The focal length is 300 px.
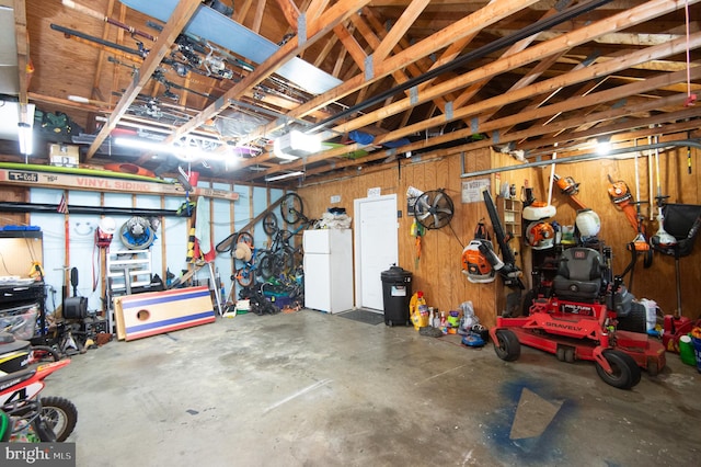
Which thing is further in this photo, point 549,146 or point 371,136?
point 549,146

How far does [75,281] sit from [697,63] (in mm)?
7585

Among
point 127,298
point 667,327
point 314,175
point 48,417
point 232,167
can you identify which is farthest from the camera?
point 314,175

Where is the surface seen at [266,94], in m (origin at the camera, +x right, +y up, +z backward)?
(-0.84, 1.39, -3.03)

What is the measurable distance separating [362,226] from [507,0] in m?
4.54

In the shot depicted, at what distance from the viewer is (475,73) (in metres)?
2.46

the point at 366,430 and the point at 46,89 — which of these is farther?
the point at 46,89

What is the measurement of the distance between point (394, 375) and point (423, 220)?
2.48 metres

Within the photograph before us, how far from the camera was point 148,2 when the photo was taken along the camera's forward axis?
78.2 inches

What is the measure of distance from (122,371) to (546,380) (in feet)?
14.7

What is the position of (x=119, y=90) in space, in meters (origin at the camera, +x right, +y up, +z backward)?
(-2.98, 1.84, -3.90)

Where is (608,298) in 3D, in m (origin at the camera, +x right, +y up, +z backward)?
(3.12, -0.79, -3.66)

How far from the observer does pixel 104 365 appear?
355cm

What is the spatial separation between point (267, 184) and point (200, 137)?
10.1 ft

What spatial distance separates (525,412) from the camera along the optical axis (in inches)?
95.7

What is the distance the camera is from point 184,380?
3.11 m

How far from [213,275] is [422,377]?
180 inches

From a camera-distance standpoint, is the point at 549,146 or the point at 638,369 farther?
the point at 549,146

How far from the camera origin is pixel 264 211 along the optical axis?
719 cm

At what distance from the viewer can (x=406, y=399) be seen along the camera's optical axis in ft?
8.72

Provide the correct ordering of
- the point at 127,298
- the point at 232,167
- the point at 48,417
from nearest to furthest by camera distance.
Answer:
the point at 48,417
the point at 127,298
the point at 232,167

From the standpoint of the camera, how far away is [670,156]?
175 inches

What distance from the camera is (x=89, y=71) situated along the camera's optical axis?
12.3ft
